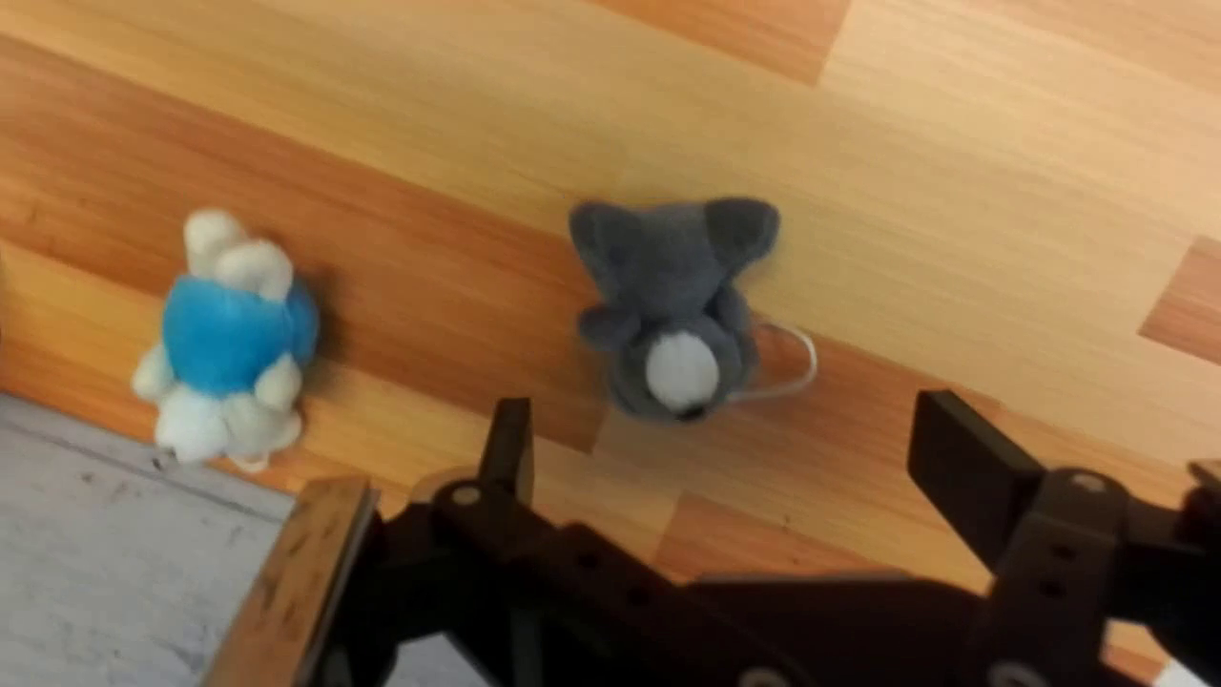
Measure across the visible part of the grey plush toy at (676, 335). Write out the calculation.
Physical size ≈ 5.7 cm
Endpoints: (673, 203), (679, 421)
Size in pixels = √((679 - 673)² + (421 - 203)²) = 218 px
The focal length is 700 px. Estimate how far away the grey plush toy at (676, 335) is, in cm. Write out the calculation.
Distance from the camera = focal length · physical size / size in pixels = 700 · 5.7 / 218 = 18.3 cm
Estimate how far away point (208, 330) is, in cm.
18.6
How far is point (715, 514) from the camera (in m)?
0.231
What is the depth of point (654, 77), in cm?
19.2
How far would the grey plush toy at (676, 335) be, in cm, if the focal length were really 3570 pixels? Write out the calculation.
Distance from the camera = focal length · physical size / size in pixels = 3570 · 5.7 / 218 = 93.3 cm
